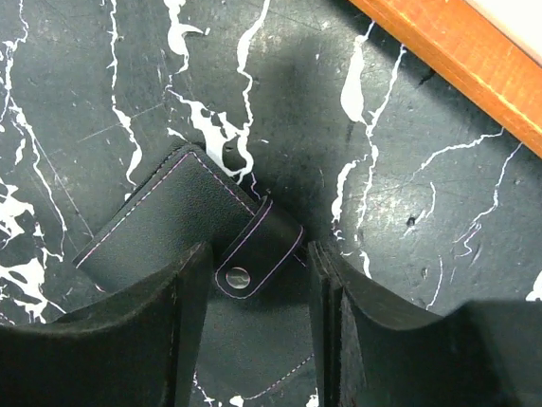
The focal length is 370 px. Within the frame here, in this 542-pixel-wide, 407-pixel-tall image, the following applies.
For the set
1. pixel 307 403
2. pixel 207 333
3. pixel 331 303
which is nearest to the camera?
pixel 331 303

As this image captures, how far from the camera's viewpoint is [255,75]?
14.3 cm

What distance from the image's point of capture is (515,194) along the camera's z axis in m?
0.151

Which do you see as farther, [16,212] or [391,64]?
[16,212]

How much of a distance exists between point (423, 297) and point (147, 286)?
12.8cm

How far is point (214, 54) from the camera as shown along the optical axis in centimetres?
14.2

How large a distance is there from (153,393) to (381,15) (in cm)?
11.6

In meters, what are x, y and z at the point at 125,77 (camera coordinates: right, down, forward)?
(-0.057, -0.049, 0.147)

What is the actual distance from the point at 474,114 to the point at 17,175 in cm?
19.2

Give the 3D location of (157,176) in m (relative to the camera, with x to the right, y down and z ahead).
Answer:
(-0.044, -0.010, 0.145)

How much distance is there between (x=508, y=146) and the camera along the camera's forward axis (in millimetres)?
145

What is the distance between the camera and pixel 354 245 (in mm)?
163

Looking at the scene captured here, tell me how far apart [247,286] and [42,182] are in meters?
0.102

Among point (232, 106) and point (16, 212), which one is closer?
point (232, 106)

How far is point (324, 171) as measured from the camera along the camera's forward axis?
0.503 ft

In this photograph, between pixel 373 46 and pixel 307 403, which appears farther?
pixel 307 403

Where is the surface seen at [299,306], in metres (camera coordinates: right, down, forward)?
(0.012, 0.044, 0.159)

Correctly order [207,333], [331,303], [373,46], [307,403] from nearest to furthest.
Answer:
[331,303] → [373,46] → [207,333] → [307,403]

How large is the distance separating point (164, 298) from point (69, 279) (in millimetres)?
119

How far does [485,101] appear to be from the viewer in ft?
0.380

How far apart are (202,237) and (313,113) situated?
6.6cm

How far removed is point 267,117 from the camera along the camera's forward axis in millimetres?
148

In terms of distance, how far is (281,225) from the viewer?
0.463ft
